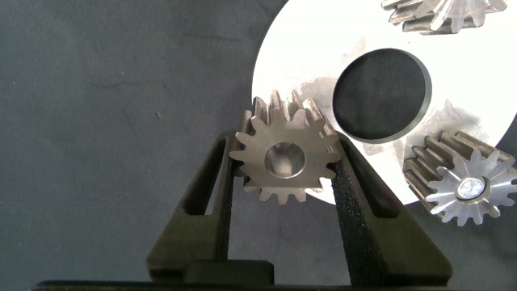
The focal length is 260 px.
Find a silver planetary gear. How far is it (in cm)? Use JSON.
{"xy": [462, 173], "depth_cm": 11.9}
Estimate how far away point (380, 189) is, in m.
0.085
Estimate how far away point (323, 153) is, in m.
0.099
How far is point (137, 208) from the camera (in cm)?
18.6
